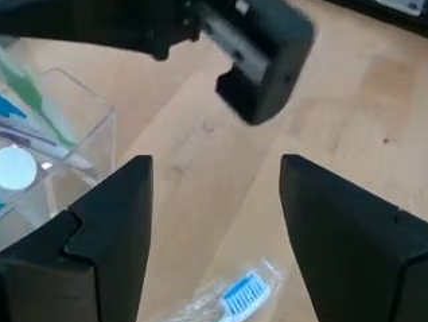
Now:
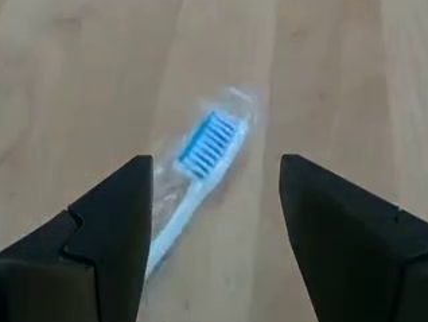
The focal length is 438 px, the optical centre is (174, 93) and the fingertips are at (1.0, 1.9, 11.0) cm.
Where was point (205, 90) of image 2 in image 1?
[250, 256]
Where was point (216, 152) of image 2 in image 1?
[247, 301]
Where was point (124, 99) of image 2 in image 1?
[199, 239]
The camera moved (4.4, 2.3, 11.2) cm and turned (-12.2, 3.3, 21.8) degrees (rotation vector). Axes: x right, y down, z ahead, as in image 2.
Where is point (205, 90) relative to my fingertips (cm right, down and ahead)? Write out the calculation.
Same point in image 1: (250, 256)
Lens distortion: small
Without the rotation = (250, 256) rotated by (12.2, -3.3, -21.8) degrees = (257, 125)
Shift in x = 257 - 205 = 52 px
Pixels from centre = 257 - 174 = 83 px
Depth = (focal length * move right - pixels from centre * move ahead) / shift = (438 * 4.4 - 83 * 11.2) / 52 = (1927.2 - 929.6) / 52 = 997.6 / 52 = 19.2 cm
Right of the camera = (x - centre x) * depth / focal length = (205 - 174) * 19.2 / 438 = 1.4 cm
Down from the camera = (y - centre y) * depth / focal length = (90 - 93) * 19.2 / 438 = -0.1 cm
From the fingertips = (right, down, depth) - fingertips = (1.4, -0.1, 19.2) - (1.0, 1.9, 11.0) = (0.4, -2.0, 8.2) cm
Between the fingers? no
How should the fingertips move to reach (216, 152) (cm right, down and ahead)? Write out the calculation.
Same point in image 1: (247, 301)
Lens distortion: small
Without the rotation = (247, 301) rotated by (12.2, -3.3, -21.8) degrees = (268, 163)
Shift in x = 268 - 216 = 52 px
Pixels from centre = 268 - 174 = 94 px
Depth = (focal length * move right - pixels from centre * move ahead) / shift = (438 * 4.4 - 94 * 11.2) / 52 = (1927.2 - 1052.8) / 52 = 874.4 / 52 = 16.8 cm
Right of the camera = (x - centre x) * depth / focal length = (216 - 174) * 16.8 / 438 = 1.6 cm
Down from the camera = (y - centre y) * depth / focal length = (152 - 93) * 16.8 / 438 = 2.3 cm
From the fingertips = (right, down, depth) - fingertips = (1.6, 2.3, 16.8) - (1.0, 1.9, 11.0) = (0.6, 0.4, 5.8) cm
Between the fingers? no
